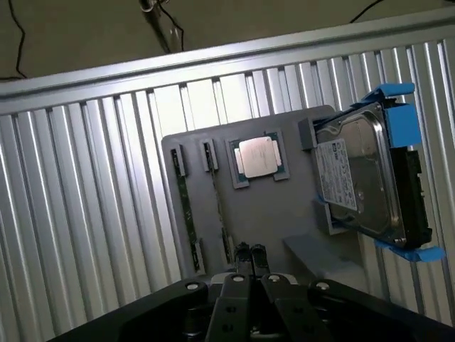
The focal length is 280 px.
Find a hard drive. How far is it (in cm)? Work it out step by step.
Position in the image: (365, 177)
Opposite edges: (358, 109), (379, 239)
Span in pixels = √((379 − 358)² + (239 − 109)²) = 132 px
True span ≈ 9.8 cm
Depth = focal length × true span ÷ span in pixels = 280 × 9.8 ÷ 132 = 20.8 cm
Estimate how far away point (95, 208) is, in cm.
33.0
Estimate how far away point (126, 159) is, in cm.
33.2
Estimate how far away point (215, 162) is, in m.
0.301
